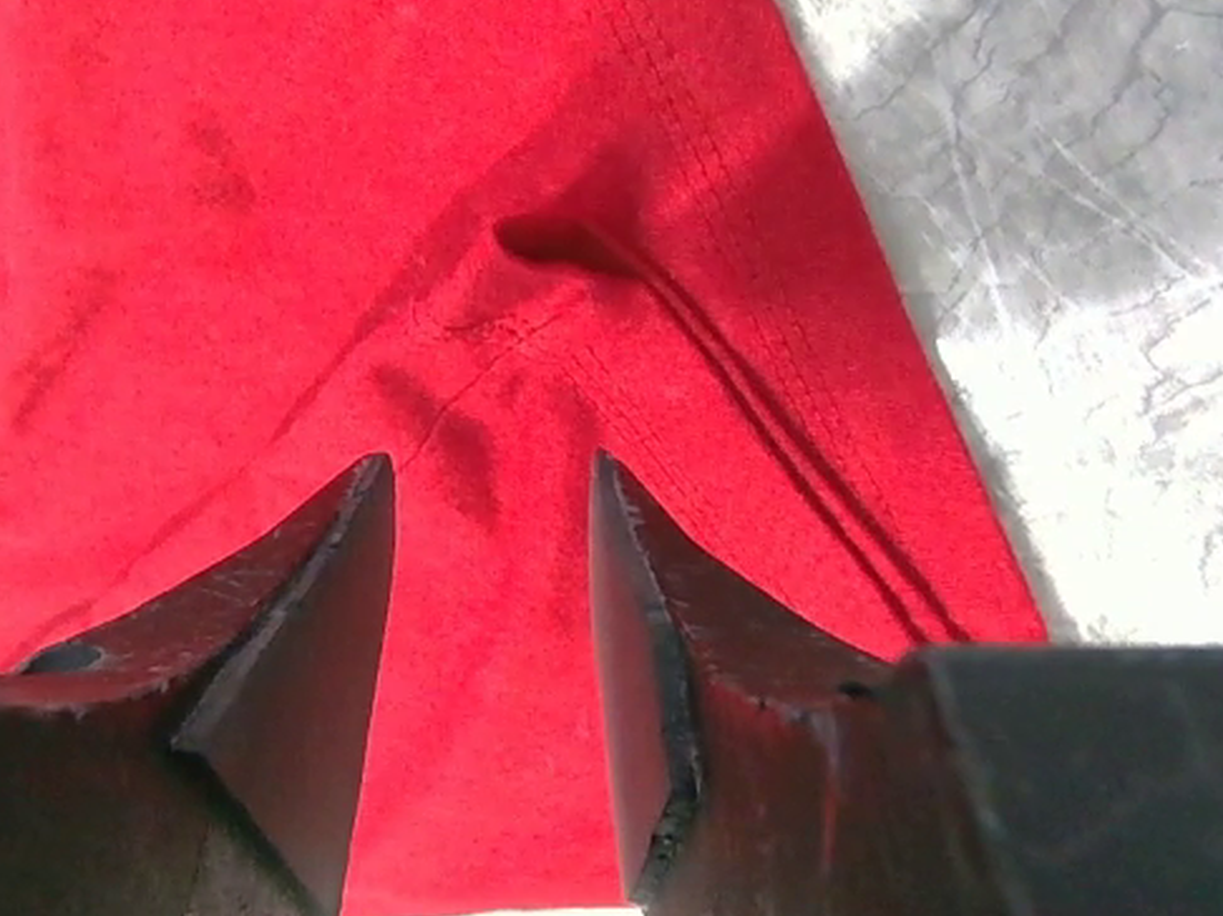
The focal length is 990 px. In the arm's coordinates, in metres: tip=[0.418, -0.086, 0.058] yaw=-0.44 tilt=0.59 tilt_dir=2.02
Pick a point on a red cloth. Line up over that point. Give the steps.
Red cloth: pixel (205, 132)
Where the gripper would land: (603, 353)
Gap right in the picture ≈ -0.086 m
Gap up in the picture ≈ 0.030 m
Picture right, in the arm's axes = (cos(yaw), sin(yaw)) = (cos(-0.44), sin(-0.44)) = (0.905, -0.426)
Picture up, in the arm's axes = (-sin(yaw), cos(yaw)) = (0.426, 0.905)
Move = gap right × picture right + gap up × picture up = -0.086 × (0.905, -0.426) + 0.030 × (0.426, 0.905) = (-0.065, 0.064) m
Goal = tip + move = (0.418, -0.086) + (-0.065, 0.064) = (0.353, -0.022) m
Length of the move = √((-0.065)² + 0.064²) = 0.091 m
Already lined up (within 0.02 m)? 0.091 ≥ 0.02, so no
